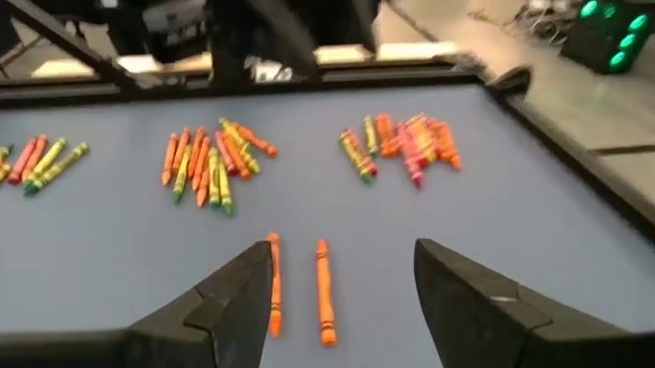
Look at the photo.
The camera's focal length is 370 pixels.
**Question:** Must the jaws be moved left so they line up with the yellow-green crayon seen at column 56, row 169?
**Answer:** yes

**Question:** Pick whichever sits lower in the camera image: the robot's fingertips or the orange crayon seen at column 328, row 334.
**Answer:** the orange crayon seen at column 328, row 334

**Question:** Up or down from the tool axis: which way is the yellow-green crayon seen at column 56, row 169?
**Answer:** down

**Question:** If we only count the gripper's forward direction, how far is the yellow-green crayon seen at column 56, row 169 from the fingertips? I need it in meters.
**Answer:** ~0.266 meters

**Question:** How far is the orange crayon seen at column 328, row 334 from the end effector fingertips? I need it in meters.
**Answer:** ~0.144 meters

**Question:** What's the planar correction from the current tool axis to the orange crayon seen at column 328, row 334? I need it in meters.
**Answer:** 0.003 meters to the right; 0.108 meters down

